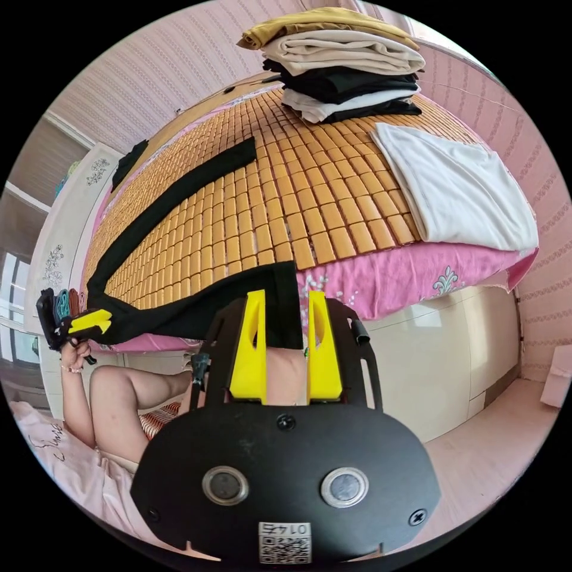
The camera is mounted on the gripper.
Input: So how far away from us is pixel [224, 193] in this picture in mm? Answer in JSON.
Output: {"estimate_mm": 285}
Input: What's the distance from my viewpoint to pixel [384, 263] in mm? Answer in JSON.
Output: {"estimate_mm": 188}
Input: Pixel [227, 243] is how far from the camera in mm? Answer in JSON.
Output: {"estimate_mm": 257}
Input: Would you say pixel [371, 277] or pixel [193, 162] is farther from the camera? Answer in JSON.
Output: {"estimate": "pixel [193, 162]"}
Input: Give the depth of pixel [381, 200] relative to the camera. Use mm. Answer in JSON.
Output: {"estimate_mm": 196}
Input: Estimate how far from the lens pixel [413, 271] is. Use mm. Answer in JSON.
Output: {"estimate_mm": 180}
